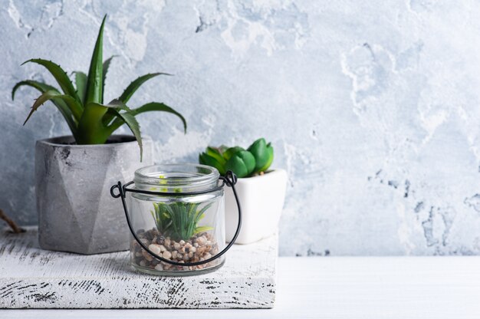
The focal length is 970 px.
Tell me the distance between the white ceramic pot located at (256, 206) and the glass jar located at (176, 219). Give it in centimetres. No need to be exact. Say it as you would aloud.
Ten centimetres
Estimate the distance between the camera and the aloe plant located at (91, 100). Give it in centimetres. No need to be exact. Say it as you would aloud.
Eighty-three centimetres
Estimate the distance between the camera and the white ceramic pot located at (256, 206). Give it in centimetres. No need to be exact. Say it as you would aloud.
Eighty-five centimetres
What's the distance from my viewpoint to the glass jar located at (176, 219) (centimetres)? No need to be exact. Say it as you would aloud.
Seventy-eight centimetres
Let me know the depth of the concrete geometric pot located at (84, 192). Give it in centimetres. No need to be exact. Say it as you would aloud.
Eighty-one centimetres
For this image, determine the depth of the green aloe leaf located at (96, 70). Give it in centimetres. No need to be exact. Say it as you would aloud.
Eighty-three centimetres
Is the black wire handle located at (225, 179) less than 57 centimetres from the camera? (Y/N)
N
